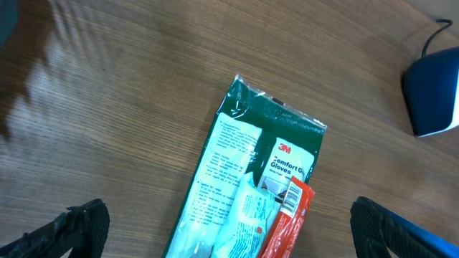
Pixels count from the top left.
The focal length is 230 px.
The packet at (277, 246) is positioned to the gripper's right.
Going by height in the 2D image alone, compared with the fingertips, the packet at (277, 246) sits lower.
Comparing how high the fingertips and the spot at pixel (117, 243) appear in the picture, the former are higher.
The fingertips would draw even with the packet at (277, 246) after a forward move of 7.5 centimetres.
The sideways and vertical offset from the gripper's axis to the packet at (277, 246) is 4.5 centimetres right and 12.0 centimetres down.
